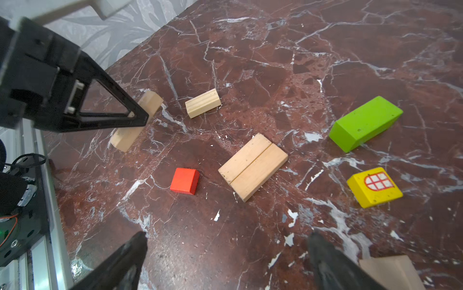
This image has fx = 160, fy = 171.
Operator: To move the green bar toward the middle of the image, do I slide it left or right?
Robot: left
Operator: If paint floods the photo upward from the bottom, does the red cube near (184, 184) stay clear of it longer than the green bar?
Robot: no
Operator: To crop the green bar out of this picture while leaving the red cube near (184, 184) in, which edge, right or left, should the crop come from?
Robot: right
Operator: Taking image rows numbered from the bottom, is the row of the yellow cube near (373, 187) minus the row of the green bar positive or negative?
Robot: negative
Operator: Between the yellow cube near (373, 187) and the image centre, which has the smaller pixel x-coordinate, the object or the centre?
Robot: the centre
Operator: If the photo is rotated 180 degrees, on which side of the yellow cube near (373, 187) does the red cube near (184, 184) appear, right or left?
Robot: right
